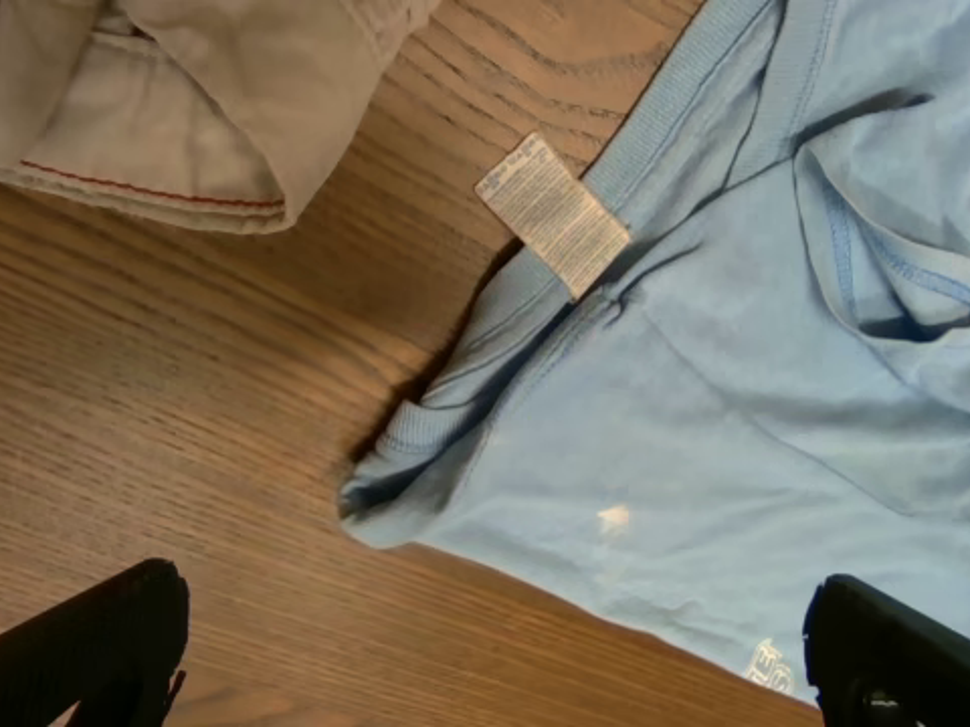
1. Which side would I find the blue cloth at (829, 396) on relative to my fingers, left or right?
Confirmed: right.
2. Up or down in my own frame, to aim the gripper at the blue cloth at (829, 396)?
It's down in the gripper's frame.
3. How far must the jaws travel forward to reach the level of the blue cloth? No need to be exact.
Approximately 153mm.
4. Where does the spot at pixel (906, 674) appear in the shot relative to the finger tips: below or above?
In the shot, the spot at pixel (906, 674) is below the finger tips.
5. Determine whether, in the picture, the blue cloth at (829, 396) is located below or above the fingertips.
The blue cloth at (829, 396) appears above the fingertips in the picture.
